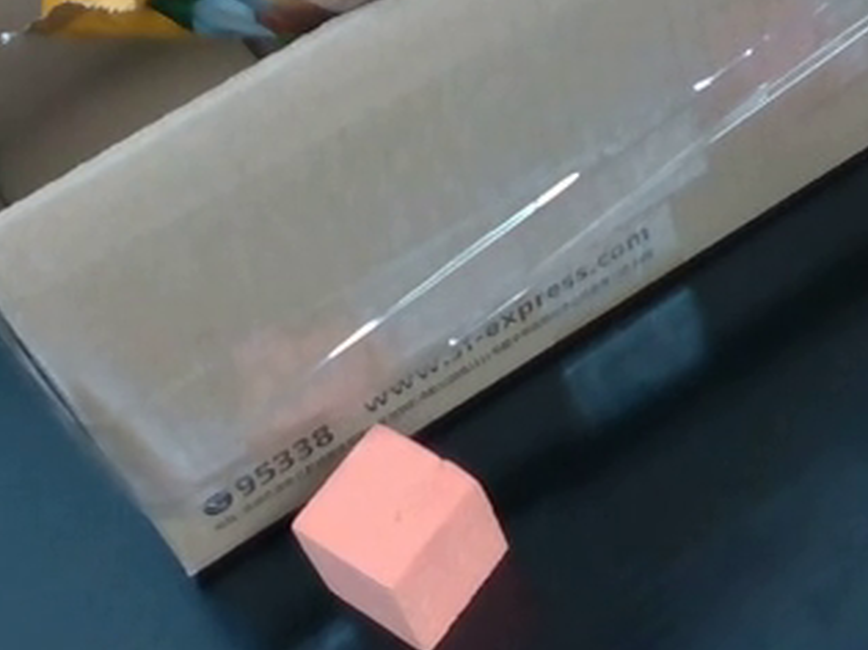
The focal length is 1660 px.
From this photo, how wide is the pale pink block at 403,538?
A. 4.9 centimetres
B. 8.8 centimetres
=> A
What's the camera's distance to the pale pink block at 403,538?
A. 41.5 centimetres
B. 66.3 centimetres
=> A
